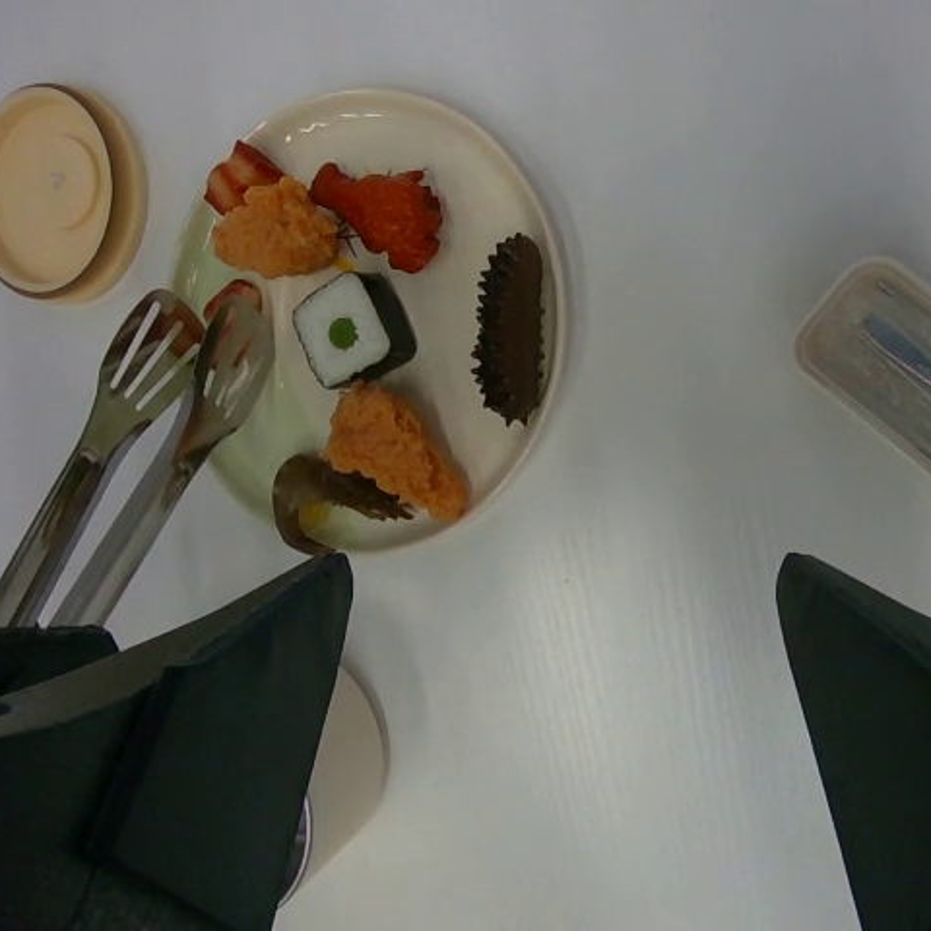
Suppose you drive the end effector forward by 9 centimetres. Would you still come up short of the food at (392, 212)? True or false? true
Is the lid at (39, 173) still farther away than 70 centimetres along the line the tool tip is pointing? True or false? false
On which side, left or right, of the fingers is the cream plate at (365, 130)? left
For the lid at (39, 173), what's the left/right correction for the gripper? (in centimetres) left by 28.0 centimetres
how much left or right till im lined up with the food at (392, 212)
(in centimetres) left by 7.1 centimetres
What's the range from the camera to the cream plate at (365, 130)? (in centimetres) 34.2 centimetres
